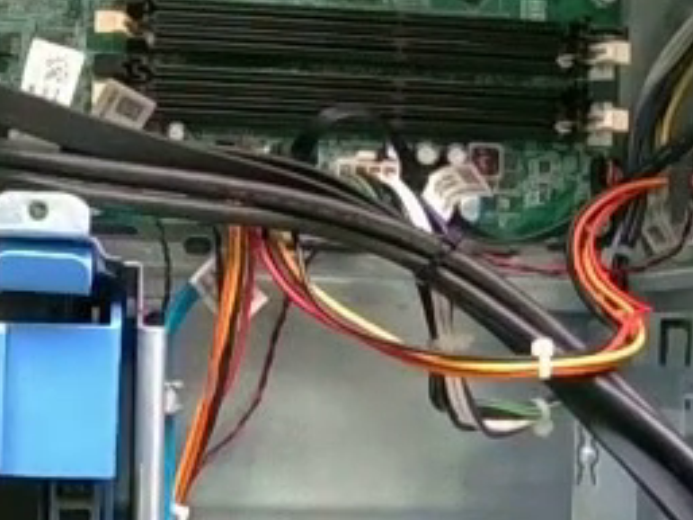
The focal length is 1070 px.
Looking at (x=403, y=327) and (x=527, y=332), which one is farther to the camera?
(x=403, y=327)

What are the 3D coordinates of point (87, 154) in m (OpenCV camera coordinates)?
(-0.061, -0.025, 0.250)

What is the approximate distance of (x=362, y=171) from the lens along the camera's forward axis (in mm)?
309

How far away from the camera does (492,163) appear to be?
0.336 metres

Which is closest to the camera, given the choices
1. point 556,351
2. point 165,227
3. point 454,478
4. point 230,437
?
point 556,351

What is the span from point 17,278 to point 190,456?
10.6 cm

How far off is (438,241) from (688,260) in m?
0.123

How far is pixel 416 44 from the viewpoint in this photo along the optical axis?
0.335 m

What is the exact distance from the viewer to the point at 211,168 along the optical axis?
25.9 cm

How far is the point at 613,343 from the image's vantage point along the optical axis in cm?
26.4

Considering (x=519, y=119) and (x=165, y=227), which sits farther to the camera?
(x=519, y=119)

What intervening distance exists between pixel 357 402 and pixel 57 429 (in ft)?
0.594

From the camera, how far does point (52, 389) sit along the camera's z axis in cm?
17.5

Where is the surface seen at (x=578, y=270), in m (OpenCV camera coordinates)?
(0.064, 0.004, 0.307)

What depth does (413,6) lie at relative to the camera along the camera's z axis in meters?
0.342

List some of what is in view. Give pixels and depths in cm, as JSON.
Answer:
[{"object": "disk", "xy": [47, 429], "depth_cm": 17.4}]

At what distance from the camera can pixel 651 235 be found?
35.9 cm

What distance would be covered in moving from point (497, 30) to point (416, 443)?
0.132 metres
